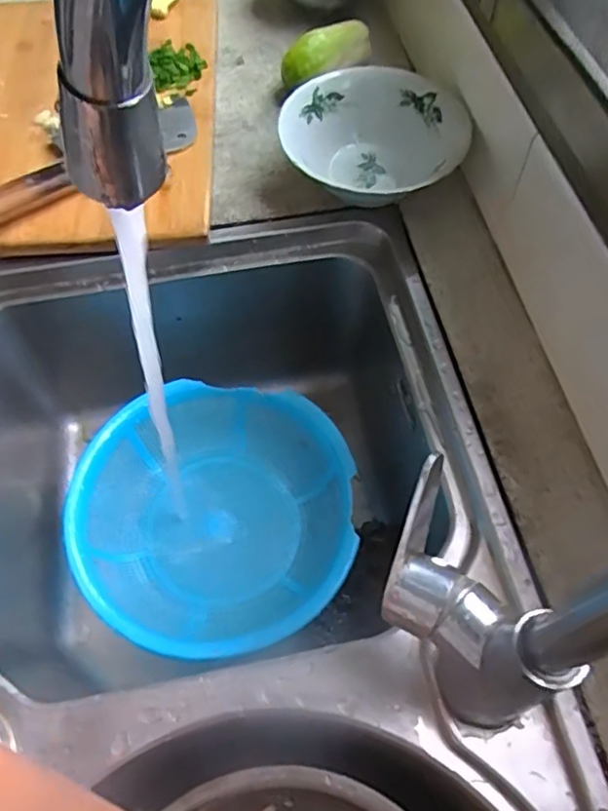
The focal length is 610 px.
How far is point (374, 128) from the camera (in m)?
0.54
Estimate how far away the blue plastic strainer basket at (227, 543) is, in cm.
59.9
